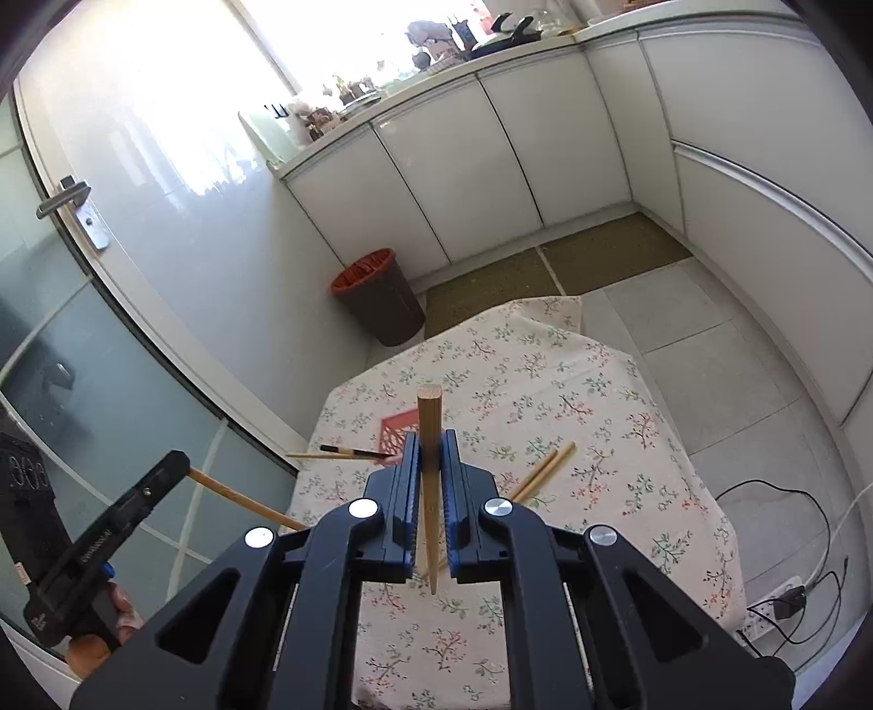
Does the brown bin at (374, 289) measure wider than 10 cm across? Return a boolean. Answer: True
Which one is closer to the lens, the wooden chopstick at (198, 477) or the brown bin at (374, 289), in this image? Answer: wooden chopstick
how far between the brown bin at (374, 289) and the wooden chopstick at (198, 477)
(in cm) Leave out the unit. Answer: 95.8
